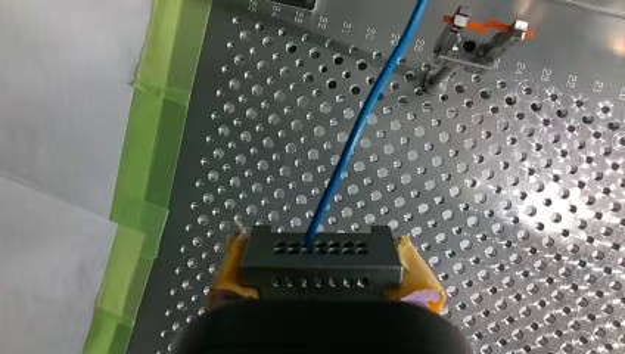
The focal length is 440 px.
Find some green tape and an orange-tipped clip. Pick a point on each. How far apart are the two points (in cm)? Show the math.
Green tape: at (165, 74), depth ~ 38.1 cm
Orange-tipped clip: at (491, 25), depth ~ 19.8 cm
Difference in the image plane ~ 20.7 cm
Depth difference = 38.1 - 19.8 = 18.3 cm
Total distance = sqrt(difference in the image plane**2 + depth difference**2) = sqrt(20.7**2 + 18.3**2) = 27.6 cm
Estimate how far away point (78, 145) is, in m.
0.397
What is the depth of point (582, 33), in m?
0.341
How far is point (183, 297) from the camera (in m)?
0.397
